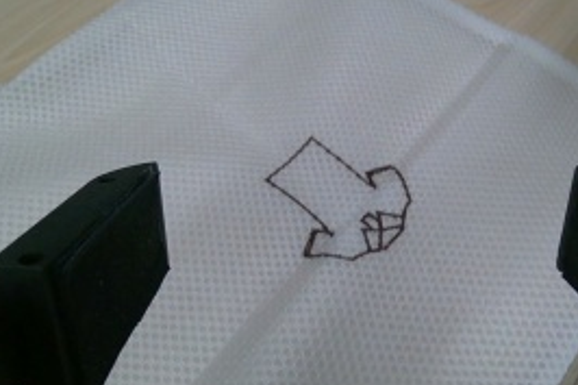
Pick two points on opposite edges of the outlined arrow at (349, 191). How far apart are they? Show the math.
Real size: about 5.0 cm
Edge pixels: (308, 214), (396, 167)
Size in the image = sqrt((396 - 308)^2 + (214 - 167)^2) = 100 px
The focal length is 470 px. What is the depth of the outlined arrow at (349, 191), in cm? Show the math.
Distance = focal length * real size / size in the image = 470 * 5.0 / 100 = 23.5 cm
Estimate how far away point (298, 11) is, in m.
0.289
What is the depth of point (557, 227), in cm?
22.1
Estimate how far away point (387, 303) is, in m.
0.202
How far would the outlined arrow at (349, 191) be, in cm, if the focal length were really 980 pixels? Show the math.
Distance = focal length * real size / size in the image = 980 * 5.0 / 100 = 49.0 cm
